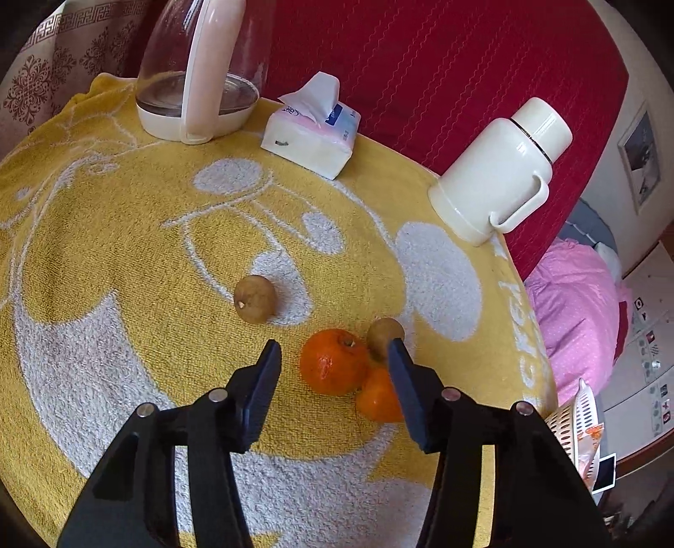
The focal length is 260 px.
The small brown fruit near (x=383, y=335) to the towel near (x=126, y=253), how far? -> 17.9 cm.
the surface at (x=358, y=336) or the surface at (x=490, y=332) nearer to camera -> The surface at (x=358, y=336).
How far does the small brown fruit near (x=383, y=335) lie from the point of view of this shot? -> 16.6 cm.
